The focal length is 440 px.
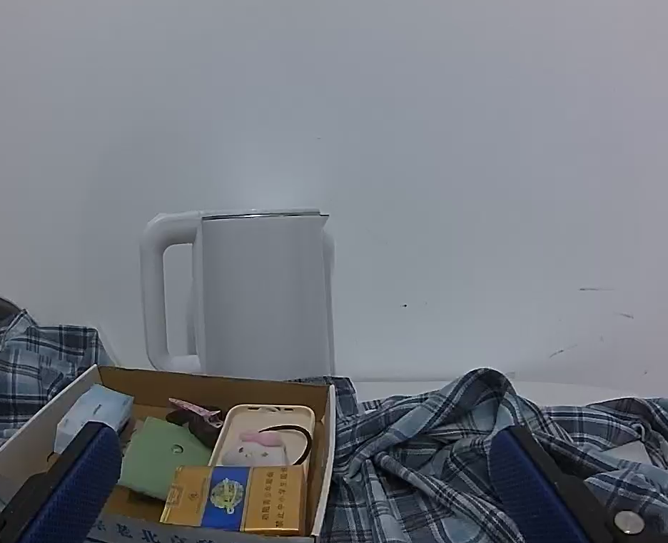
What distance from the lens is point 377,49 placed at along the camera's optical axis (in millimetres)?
480

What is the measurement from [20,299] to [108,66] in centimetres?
37.6

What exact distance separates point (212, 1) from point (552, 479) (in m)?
0.60

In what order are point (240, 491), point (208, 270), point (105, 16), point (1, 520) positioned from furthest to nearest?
point (105, 16) > point (208, 270) > point (240, 491) > point (1, 520)

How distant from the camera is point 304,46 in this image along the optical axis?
0.48 metres

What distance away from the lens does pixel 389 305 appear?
1.736ft

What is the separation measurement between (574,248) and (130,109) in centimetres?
60.0

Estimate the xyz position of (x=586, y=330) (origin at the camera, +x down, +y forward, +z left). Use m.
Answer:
(0.073, 0.516, -0.340)

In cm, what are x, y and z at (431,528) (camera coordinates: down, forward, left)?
(17.0, 25.3, -6.8)

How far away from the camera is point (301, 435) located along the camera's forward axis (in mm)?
319

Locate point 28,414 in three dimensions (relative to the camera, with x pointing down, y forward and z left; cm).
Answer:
(14.2, 34.8, 30.8)

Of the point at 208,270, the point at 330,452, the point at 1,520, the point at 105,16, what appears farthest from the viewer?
the point at 105,16

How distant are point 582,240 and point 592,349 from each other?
0.492ft

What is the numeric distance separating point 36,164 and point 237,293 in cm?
40.3

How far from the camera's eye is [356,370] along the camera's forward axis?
0.55 meters

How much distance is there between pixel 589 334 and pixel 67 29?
0.85 metres

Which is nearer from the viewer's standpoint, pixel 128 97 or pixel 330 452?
pixel 330 452

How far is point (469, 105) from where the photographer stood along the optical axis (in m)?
0.48

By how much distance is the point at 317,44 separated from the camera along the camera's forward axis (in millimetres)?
483

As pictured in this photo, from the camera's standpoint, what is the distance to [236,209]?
1.709ft

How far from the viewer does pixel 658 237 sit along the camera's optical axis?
48.7cm

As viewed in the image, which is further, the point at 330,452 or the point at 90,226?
the point at 90,226
